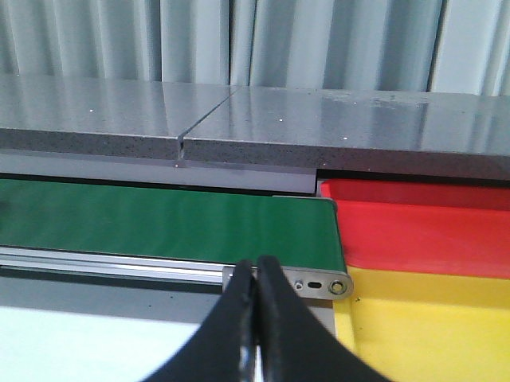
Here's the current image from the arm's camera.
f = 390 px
[request] From the TCP, which is closer: the small metal bracket seen at [321, 284] or the yellow tray seen at [420, 326]?
[reply] The small metal bracket.
